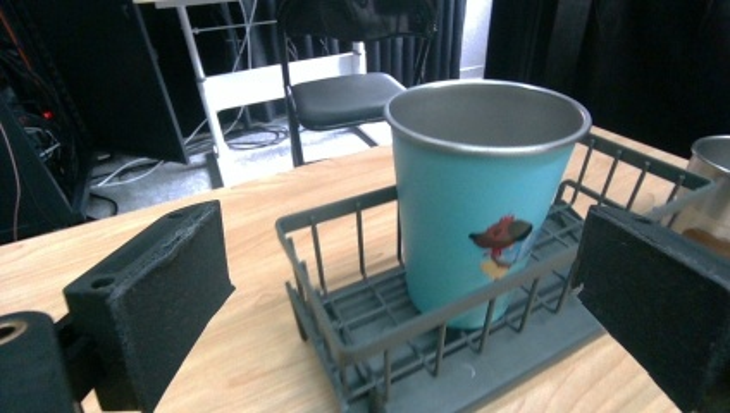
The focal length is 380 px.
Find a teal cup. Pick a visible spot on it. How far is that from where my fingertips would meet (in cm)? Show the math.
Where the fingertips would meet: at (396, 231), depth ≈ 11.4 cm
Teal cup: at (488, 133), depth ≈ 20.1 cm
Forward = object depth − fingertip depth = 20.1 − 11.4 = 8.7 cm
Right of the fingertips ≈ 5.7 cm
Down from the fingertips ≈ -4.7 cm
Straight-line distance = √(forward² + right² + down²) = √(8.7² + 5.7² + (-4.7)²) = 11.4 cm
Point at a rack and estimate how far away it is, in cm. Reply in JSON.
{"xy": [403, 365], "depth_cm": 20.1}
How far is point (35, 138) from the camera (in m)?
1.372
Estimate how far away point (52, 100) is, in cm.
153.9
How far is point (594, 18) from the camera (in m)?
1.305
